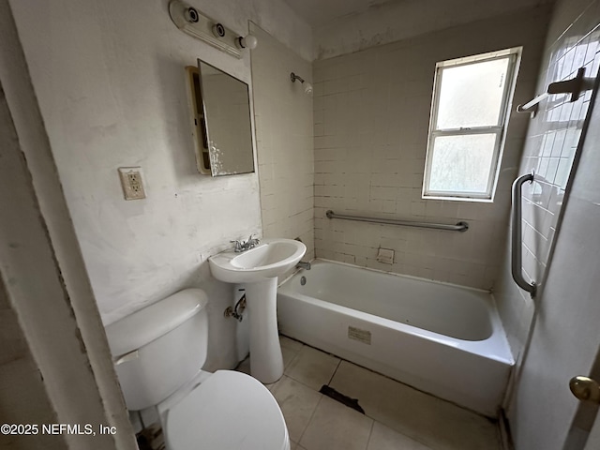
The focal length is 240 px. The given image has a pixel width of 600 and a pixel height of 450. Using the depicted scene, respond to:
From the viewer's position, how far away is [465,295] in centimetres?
176

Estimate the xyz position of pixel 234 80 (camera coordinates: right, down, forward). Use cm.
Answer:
(-36, -80, 131)

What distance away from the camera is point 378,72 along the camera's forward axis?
177 cm

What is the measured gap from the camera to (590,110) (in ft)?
2.60

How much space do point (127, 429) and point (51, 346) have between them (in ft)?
0.57

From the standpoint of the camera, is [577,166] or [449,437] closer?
[577,166]

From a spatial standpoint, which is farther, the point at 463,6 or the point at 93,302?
the point at 463,6

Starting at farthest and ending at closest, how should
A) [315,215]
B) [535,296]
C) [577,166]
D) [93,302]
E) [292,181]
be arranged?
[315,215], [292,181], [535,296], [577,166], [93,302]

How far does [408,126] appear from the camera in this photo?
1766 millimetres

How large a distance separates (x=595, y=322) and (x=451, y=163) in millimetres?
1406

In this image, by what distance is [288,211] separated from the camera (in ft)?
6.27

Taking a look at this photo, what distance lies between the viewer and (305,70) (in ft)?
6.27

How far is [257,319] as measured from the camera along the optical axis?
1404 mm

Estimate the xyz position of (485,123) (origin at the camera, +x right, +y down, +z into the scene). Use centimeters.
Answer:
(128, -70, 163)

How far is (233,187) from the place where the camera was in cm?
141

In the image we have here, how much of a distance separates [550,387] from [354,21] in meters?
2.31

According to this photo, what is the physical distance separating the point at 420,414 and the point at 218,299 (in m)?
1.28

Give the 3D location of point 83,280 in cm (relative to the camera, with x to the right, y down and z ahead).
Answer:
(-25, 6, 27)

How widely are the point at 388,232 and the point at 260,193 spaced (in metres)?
1.14

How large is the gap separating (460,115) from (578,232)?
1247mm

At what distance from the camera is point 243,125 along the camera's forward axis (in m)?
1.40

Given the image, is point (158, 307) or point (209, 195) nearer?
point (158, 307)

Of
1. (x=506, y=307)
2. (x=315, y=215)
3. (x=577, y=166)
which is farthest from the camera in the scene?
(x=315, y=215)
